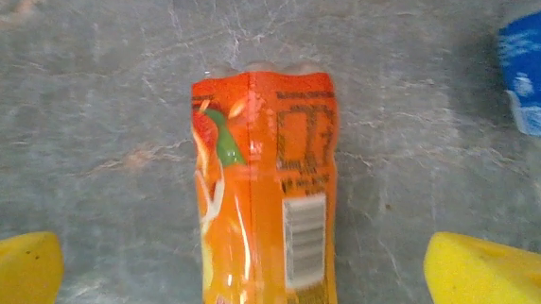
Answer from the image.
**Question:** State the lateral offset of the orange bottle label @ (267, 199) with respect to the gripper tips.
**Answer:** 8 millimetres right

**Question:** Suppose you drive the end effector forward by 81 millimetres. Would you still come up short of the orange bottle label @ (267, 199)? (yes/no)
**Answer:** No

